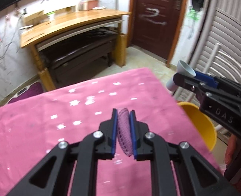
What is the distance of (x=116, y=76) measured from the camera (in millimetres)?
295

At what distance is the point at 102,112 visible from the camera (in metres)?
0.232

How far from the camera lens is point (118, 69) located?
1486mm

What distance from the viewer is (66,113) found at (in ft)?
0.730

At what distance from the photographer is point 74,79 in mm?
1316

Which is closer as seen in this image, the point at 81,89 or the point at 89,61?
the point at 81,89

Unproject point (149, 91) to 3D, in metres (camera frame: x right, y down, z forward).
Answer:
(0.071, -0.015, 0.270)

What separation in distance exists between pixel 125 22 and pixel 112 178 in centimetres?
202.5

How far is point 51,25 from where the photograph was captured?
2.392 ft

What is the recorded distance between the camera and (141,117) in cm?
22.7

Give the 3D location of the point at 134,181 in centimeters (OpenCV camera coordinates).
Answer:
(2.1, 13.9, 14.8)

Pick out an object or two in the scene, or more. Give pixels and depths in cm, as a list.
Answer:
- yellow bin [200, 123]: 37.6 cm
- pink starred tablecloth [48, 127]: 19.7 cm
- cup [182, 72]: 13.5 cm

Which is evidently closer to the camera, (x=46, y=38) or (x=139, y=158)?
(x=139, y=158)

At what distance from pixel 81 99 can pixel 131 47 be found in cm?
191.5

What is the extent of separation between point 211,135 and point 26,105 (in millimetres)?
614

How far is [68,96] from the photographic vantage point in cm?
24.9

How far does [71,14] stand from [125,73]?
4.393 feet
